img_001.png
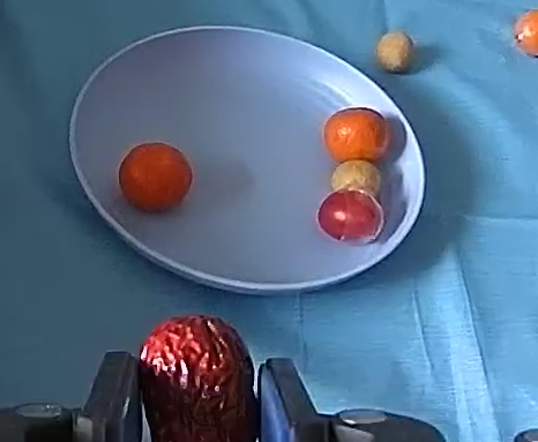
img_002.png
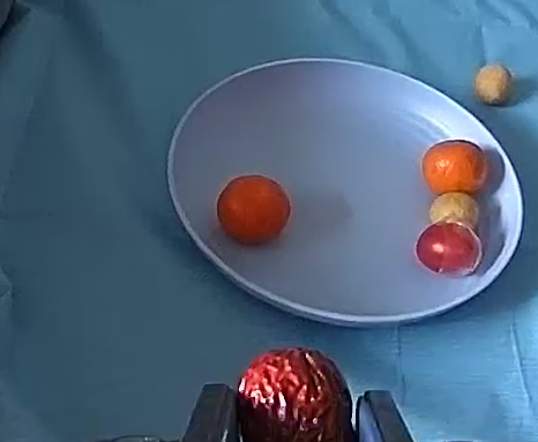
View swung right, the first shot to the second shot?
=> no
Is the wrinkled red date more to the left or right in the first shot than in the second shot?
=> left
